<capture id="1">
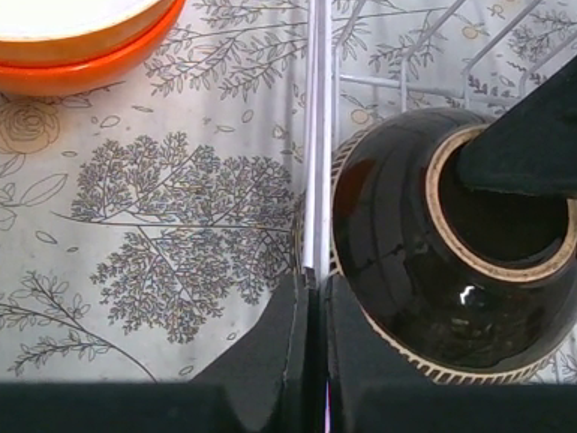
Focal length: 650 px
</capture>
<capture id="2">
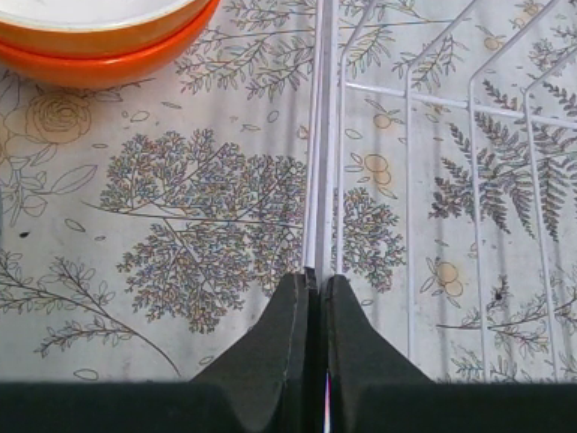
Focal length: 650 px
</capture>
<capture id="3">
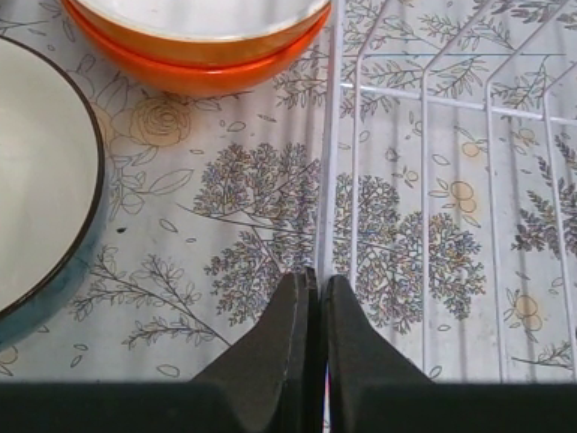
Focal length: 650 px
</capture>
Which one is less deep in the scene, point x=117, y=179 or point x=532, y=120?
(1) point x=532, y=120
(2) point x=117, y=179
(2) point x=117, y=179
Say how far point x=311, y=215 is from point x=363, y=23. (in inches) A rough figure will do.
5 inches
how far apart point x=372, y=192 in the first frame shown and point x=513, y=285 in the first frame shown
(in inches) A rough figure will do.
2 inches
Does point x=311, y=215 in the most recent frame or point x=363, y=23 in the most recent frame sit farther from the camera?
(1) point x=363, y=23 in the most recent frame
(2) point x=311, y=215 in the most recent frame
(1) point x=363, y=23 in the most recent frame
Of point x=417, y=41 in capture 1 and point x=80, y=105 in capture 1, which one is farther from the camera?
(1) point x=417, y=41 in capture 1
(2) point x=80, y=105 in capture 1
(1) point x=417, y=41 in capture 1
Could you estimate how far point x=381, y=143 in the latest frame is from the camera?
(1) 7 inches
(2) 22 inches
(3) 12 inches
(3) 12 inches
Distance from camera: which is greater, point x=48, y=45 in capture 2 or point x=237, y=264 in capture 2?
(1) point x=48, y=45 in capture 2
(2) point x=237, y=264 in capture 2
(2) point x=237, y=264 in capture 2
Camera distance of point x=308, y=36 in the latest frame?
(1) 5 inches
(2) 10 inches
(2) 10 inches
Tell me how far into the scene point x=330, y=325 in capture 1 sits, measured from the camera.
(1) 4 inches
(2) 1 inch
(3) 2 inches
(1) 4 inches
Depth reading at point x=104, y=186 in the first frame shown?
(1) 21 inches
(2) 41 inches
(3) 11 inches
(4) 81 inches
(3) 11 inches
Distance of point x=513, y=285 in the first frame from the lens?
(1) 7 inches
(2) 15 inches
(1) 7 inches
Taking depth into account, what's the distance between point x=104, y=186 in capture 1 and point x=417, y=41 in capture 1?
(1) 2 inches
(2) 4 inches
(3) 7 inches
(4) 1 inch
(3) 7 inches
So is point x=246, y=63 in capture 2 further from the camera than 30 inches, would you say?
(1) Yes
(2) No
(2) No
